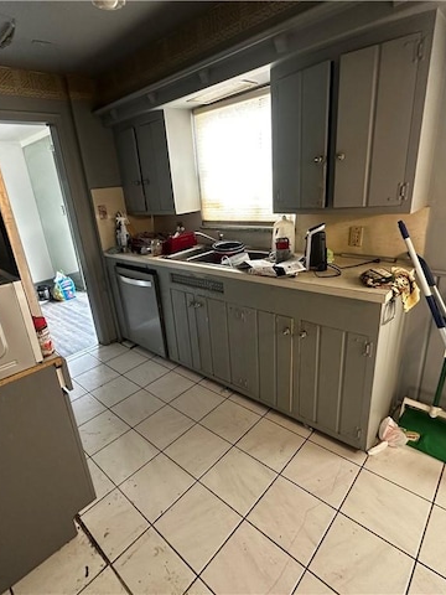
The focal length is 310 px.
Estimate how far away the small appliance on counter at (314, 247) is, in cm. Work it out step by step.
Edges: (316, 225), (315, 271)
True span ≈ 25.3 cm
Apparent span = √((316 − 315)² + (271 − 225)²) = 46 px
Depth = focal length × true span / apparent span = 310 × 25.3 / 46 = 170.5 cm
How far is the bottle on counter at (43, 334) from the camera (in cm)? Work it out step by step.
Edges: (37, 315), (49, 356)
True span ≈ 16.5 cm
Apparent span = √((49 − 37)² + (356 − 315)²) = 43 px
Depth = focal length × true span / apparent span = 310 × 16.5 / 43 = 119.0 cm
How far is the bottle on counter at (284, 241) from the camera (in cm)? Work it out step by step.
Edges: (284, 215), (282, 261)
True span ≈ 30.4 cm
Apparent span = √((284 − 282)² + (261 − 215)²) = 46 px
Depth = focal length × true span / apparent span = 310 × 30.4 / 46 = 204.9 cm
